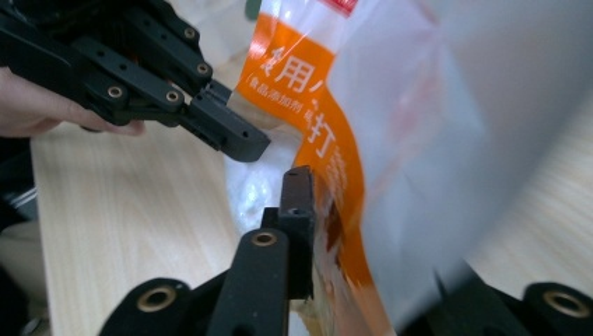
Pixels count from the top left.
Q1. which is nearer, the spot at pixel x=74, y=269 or the spot at pixel x=137, y=140
1: the spot at pixel x=74, y=269
2: the spot at pixel x=137, y=140
A1. 1

Q2. which is nearer, the spot at pixel x=190, y=65 or the spot at pixel x=589, y=139
1: the spot at pixel x=589, y=139
2: the spot at pixel x=190, y=65
A2. 2

Q3. which is nearer, the spot at pixel x=195, y=70 or the spot at pixel x=308, y=100
1: the spot at pixel x=195, y=70
2: the spot at pixel x=308, y=100
A3. 2

Q4. For this image, determine the depth of the spot at pixel x=213, y=132.
1: 11 inches
2: 3 inches
3: 6 inches
4: 2 inches
A4. 3

Q5. If you measured straight from the spot at pixel x=190, y=65 to the spot at pixel x=74, y=269 with a ruler, what would you get?
1: 7 inches
2: 28 inches
3: 55 inches
4: 14 inches
A5. 1

